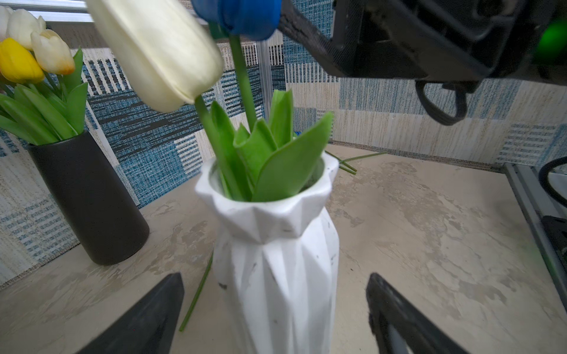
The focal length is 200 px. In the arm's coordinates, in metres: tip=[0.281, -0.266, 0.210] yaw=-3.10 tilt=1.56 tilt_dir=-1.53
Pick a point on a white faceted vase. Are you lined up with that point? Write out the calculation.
White faceted vase: at (276, 246)
Spot straight below the gripper: (270, 285)
Offset right in the image ~ 0.004 m
Offset up in the image ~ 0.005 m
Image right, in the arm's axes = (cos(yaw), sin(yaw)) = (cos(-3.10), sin(-3.10)) = (-0.999, -0.042)
Image up, in the arm's axes = (-sin(yaw), cos(yaw)) = (0.042, -0.999)
Move = offset right * image right + offset up * image up = 0.004 * (-0.999, -0.042) + 0.005 * (0.042, -0.999) = (-0.004, -0.005) m
Target = tip + move = (0.281, -0.266) + (-0.004, -0.005) = (0.277, -0.271) m
Length of the move = sqrt((-0.004)**2 + (-0.005)**2) = 0.006 m
Lined up (within 0.02 m)? 0.006 < 0.02, so yes
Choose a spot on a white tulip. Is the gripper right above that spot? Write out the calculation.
White tulip: at (166, 52)
Spot straight below the gripper: (270, 285)
Offset right in the image ~ -0.022 m
Offset up in the image ~ 0.014 m
Image right, in the arm's axes = (cos(yaw), sin(yaw)) = (cos(-3.10), sin(-3.10)) = (-0.999, -0.042)
Image up, in the arm's axes = (-sin(yaw), cos(yaw)) = (0.042, -0.999)
Move = offset right * image right + offset up * image up = -0.022 * (-0.999, -0.042) + 0.014 * (0.042, -0.999) = (0.023, -0.013) m
Target = tip + move = (0.281, -0.266) + (0.023, -0.013) = (0.304, -0.279) m
Length of the move = sqrt(0.023**2 + (-0.013)**2) = 0.026 m
Lined up (within 0.02 m)? 0.026 >= 0.02, so no
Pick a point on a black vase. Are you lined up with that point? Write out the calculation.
Black vase: at (105, 219)
Spot straight below the gripper: (270, 285)
Offset right in the image ~ -0.288 m
Offset up in the image ~ 0.201 m
Image right, in the arm's axes = (cos(yaw), sin(yaw)) = (cos(-3.10), sin(-3.10)) = (-0.999, -0.042)
Image up, in the arm's axes = (-sin(yaw), cos(yaw)) = (0.042, -0.999)
Move = offset right * image right + offset up * image up = -0.288 * (-0.999, -0.042) + 0.201 * (0.042, -0.999) = (0.296, -0.189) m
Target = tip + move = (0.281, -0.266) + (0.296, -0.189) = (0.577, -0.455) m
Length of the move = sqrt(0.296**2 + (-0.189)**2) = 0.351 m
Lined up (within 0.02 m)? 0.351 >= 0.02, so no
